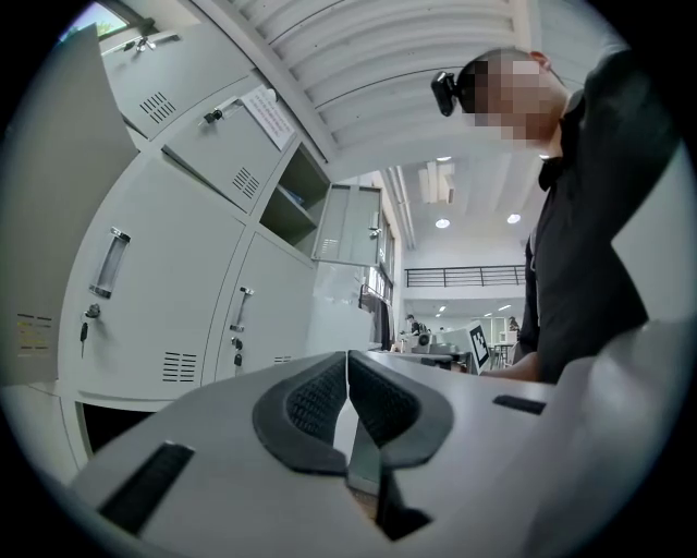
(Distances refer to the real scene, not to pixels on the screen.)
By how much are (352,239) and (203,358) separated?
60.0 cm

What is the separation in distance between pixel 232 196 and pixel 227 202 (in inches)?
0.85

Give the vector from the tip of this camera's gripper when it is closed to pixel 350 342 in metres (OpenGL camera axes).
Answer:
(0.005, -0.275, -0.653)

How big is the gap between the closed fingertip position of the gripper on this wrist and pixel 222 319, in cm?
35.3

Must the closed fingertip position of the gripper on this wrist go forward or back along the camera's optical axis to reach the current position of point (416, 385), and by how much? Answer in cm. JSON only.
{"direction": "back", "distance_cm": 4.4}

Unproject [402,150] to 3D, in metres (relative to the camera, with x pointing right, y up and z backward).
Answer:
(0.483, 1.095, -1.205)

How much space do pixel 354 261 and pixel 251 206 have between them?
38.8cm

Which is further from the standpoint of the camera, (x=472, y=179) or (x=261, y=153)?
(x=472, y=179)

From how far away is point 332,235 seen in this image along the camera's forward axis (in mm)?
657

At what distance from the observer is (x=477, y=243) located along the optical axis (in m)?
5.120

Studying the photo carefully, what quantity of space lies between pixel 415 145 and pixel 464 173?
365.5 centimetres

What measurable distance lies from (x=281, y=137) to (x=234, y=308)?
1.849ft

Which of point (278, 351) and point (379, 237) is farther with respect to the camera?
point (379, 237)

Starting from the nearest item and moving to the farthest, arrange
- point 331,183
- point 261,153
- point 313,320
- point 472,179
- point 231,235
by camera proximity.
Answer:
point 231,235, point 261,153, point 313,320, point 331,183, point 472,179

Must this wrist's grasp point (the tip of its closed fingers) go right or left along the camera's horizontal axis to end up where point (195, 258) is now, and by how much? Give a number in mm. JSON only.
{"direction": "left", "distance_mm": 313}

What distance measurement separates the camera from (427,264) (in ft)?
19.009

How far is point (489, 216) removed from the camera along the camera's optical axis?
4236 millimetres

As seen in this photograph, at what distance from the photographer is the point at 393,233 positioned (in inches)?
215.72

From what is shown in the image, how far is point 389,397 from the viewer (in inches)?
2.72

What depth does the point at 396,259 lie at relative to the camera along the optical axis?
18.307ft

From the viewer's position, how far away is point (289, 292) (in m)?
0.506

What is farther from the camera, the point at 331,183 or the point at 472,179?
the point at 472,179

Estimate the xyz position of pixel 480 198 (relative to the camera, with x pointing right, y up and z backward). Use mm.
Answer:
(3934, 2257, -3811)

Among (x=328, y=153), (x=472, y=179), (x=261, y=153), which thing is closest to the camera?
(x=261, y=153)

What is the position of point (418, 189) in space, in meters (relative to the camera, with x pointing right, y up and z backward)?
(2.031, 2.460, -4.163)

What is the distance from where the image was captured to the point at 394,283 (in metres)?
5.311

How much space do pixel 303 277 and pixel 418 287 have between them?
5905 millimetres
